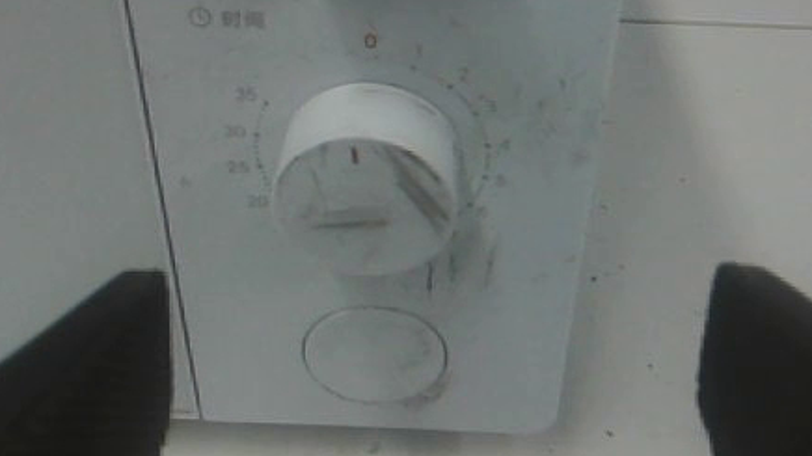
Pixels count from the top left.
| fingertip-to-timer knob at (365,181) distance (centimeters) | 6.1 |
